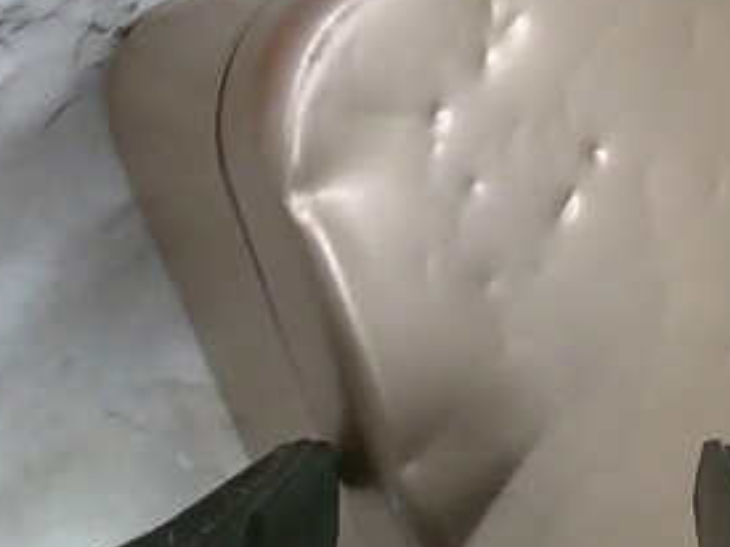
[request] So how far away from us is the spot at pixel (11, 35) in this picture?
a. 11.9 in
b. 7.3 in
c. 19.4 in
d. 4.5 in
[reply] b
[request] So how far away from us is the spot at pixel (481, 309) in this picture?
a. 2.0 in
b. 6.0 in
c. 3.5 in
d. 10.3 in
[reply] b
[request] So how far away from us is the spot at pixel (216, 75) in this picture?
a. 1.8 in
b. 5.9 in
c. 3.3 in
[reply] b
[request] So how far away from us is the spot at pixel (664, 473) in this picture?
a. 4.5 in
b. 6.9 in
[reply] b
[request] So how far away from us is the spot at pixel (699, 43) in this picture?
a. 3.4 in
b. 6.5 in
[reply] b
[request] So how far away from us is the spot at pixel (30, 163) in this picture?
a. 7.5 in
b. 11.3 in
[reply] a
